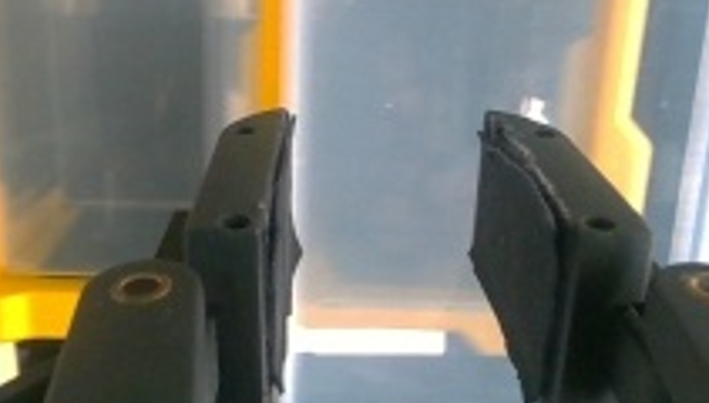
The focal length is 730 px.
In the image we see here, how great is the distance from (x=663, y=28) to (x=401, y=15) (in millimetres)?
72

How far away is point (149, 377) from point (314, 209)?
151 millimetres

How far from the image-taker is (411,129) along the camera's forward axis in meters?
0.208

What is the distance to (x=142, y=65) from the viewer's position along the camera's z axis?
0.206 metres

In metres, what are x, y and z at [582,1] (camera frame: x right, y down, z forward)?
(0.062, -0.055, 0.199)

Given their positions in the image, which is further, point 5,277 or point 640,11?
point 5,277

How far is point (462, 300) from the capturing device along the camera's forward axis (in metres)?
0.222

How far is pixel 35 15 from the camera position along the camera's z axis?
0.650 ft

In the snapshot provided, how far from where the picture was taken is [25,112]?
207mm

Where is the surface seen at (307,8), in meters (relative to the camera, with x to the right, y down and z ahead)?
(-0.013, -0.053, 0.197)

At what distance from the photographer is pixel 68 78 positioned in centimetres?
20.6

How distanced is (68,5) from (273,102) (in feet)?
0.209

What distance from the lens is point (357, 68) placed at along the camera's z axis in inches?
7.95

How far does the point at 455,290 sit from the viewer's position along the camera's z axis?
0.726 feet

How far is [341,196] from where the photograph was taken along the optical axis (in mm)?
212

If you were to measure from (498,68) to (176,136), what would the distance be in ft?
0.312

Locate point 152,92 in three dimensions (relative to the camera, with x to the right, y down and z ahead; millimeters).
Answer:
(-59, -32, 208)

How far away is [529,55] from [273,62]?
0.235 feet

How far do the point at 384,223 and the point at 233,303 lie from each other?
0.446ft
